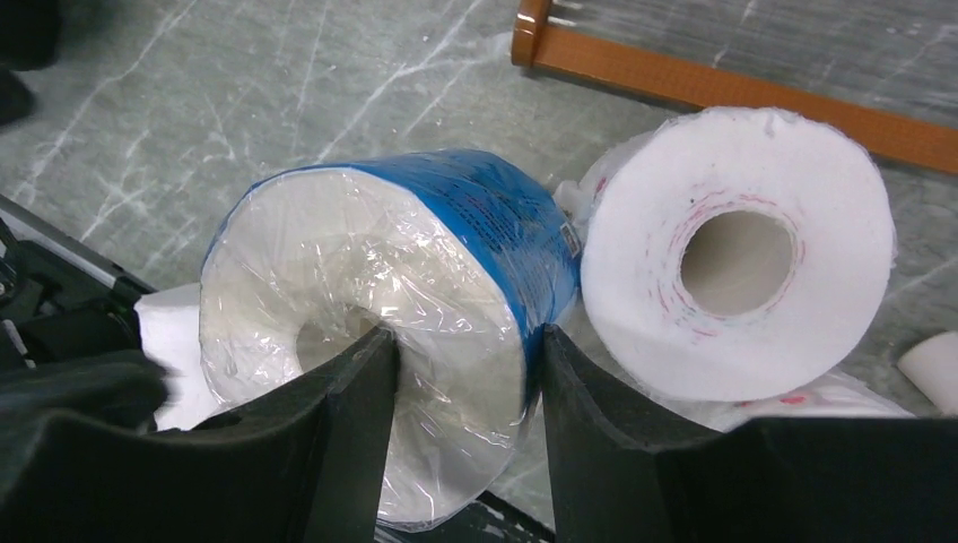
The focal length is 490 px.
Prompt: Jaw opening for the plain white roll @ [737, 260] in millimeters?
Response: About 107 millimetres.

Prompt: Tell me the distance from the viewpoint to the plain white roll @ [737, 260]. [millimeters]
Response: About 186 millimetres.

